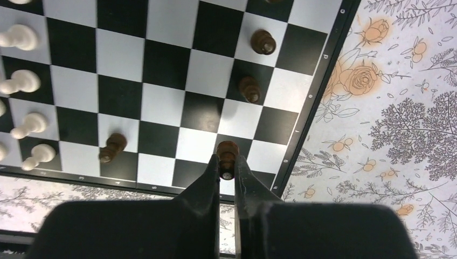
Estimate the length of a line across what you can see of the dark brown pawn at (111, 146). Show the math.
Real size ≈ 2.8 cm
Edge pixels: (99, 160), (123, 135)
Size in pixels = √((123 − 99)² + (160 − 135)²) = 35 px
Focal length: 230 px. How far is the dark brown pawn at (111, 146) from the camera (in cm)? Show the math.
Depth = focal length × real size ÷ size in pixels = 230 × 2.8 ÷ 35 = 18.4 cm
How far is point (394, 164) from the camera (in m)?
0.25
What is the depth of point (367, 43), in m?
0.19
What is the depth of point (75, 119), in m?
0.18
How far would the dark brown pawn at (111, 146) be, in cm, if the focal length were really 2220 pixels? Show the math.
Depth = focal length × real size ÷ size in pixels = 2220 × 2.8 ÷ 35 = 177.6 cm
